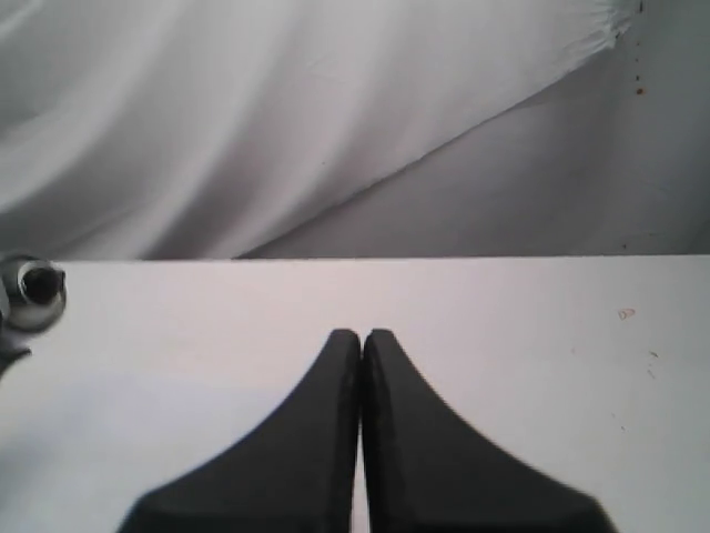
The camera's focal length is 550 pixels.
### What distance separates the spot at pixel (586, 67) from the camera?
Its depth is about 0.802 meters.

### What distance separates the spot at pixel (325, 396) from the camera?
Its depth is about 0.085 meters.

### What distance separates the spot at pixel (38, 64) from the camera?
Its depth is about 1.040 meters.

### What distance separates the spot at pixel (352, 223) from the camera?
Its depth is about 1.028 meters.

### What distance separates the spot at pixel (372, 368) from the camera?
Its depth is about 0.097 meters.

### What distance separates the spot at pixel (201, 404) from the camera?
Its depth is about 0.503 meters.

